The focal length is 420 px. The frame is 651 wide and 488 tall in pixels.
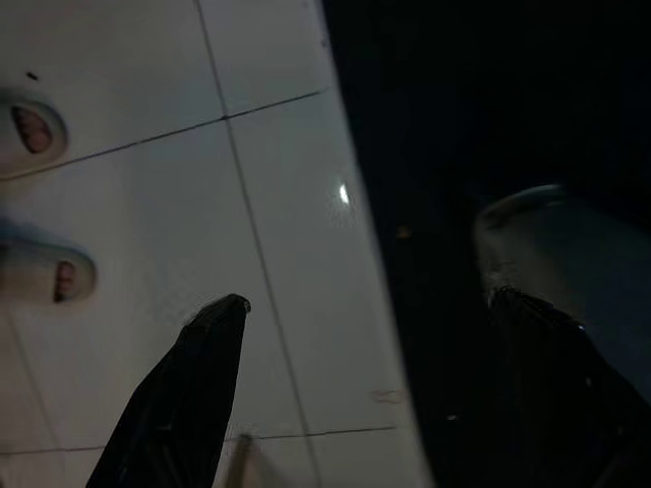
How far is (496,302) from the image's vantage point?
0.365 ft

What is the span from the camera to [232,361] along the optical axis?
99mm

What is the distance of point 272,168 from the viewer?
2.315 ft

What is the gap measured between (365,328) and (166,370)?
700 millimetres

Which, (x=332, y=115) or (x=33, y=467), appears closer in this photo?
(x=332, y=115)

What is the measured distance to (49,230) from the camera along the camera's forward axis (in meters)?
0.830

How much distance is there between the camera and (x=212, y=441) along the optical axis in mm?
83

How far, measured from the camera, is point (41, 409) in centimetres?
89.9

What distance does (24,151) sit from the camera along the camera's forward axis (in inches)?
30.35

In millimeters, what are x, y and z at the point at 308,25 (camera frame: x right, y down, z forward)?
(-32, -340, 647)

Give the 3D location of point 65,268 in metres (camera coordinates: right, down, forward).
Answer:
(-0.530, 0.052, 0.828)

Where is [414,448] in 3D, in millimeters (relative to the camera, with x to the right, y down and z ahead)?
(165, 400, 800)

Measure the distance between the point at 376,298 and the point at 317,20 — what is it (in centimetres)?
46.4

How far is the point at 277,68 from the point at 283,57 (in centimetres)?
2.0

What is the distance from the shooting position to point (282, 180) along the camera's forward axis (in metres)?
0.708

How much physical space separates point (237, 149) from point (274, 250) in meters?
0.189

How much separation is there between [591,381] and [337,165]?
636 mm

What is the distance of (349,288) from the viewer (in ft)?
2.438

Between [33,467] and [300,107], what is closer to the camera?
[300,107]

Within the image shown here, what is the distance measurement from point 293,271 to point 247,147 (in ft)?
0.764
